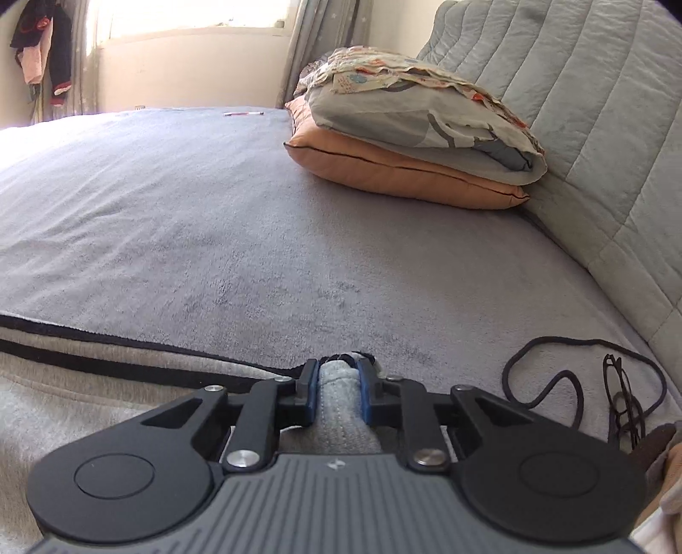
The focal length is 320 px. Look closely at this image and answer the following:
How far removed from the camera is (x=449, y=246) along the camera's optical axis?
0.381 meters

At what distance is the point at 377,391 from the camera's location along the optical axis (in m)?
0.095

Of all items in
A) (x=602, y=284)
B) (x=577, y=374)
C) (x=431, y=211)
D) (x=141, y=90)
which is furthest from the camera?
(x=141, y=90)

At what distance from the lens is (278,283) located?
27.0 cm

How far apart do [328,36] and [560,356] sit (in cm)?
223.7

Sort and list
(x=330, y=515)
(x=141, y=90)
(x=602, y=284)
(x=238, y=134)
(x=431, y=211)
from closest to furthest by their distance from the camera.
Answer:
(x=330, y=515) < (x=602, y=284) < (x=431, y=211) < (x=238, y=134) < (x=141, y=90)

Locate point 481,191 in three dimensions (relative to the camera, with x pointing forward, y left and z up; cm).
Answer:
(45.2, -22.9, 15.8)

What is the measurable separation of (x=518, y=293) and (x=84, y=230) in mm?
512

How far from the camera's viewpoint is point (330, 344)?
0.735ft

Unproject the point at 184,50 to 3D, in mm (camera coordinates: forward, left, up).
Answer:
(1529, 1057, 1656)

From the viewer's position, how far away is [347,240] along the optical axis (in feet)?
1.132

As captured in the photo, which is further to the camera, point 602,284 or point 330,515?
point 602,284

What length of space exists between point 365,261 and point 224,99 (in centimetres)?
213.2

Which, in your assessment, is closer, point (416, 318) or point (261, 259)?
point (416, 318)

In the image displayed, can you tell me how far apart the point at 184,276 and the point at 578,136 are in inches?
24.26

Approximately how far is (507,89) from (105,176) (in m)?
0.850

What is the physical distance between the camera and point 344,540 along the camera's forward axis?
0.037m

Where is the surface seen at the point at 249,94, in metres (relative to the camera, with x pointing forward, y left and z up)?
(1.815, 0.603, 1.339)

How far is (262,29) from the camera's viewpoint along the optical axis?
61.11 inches

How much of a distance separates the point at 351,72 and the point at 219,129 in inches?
19.64

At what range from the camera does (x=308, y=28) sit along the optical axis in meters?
1.522

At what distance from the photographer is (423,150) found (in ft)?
1.312
